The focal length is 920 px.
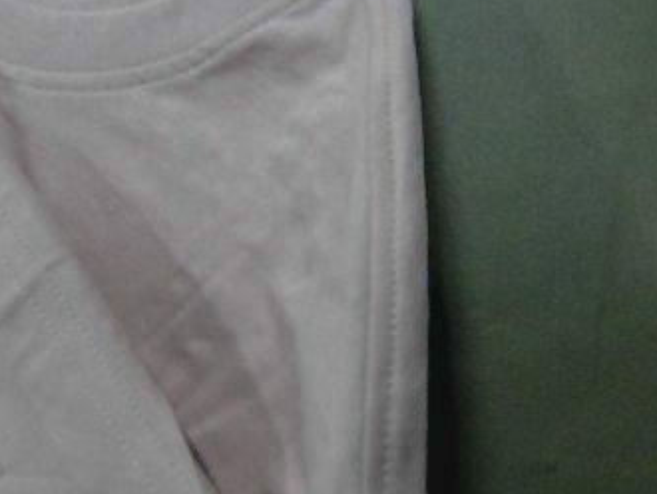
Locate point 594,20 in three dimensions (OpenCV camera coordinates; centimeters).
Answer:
(5.7, -4.9, 20.6)

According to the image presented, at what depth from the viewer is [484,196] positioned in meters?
0.204

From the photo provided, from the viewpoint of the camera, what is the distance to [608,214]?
199mm

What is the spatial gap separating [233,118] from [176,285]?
0.042 m

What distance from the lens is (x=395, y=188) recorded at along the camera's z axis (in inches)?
7.80

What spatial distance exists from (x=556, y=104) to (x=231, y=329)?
0.284ft

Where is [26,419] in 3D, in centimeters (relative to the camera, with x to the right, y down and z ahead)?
(-7.1, 4.1, 21.2)

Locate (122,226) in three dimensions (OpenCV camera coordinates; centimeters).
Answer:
(-4.9, -0.5, 21.7)

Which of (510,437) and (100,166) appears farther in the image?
(100,166)

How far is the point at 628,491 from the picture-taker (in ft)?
0.621

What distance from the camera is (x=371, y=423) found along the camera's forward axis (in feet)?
0.566

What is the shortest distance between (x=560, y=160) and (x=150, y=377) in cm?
10.2

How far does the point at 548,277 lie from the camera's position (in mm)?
199

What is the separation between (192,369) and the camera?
208 millimetres

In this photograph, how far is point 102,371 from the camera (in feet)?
0.647

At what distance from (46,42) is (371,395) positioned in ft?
0.406

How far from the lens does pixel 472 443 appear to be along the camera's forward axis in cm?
19.6

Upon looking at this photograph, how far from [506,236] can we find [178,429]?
82mm

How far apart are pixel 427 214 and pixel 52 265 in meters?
0.086

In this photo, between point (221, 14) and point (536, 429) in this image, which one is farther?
point (221, 14)
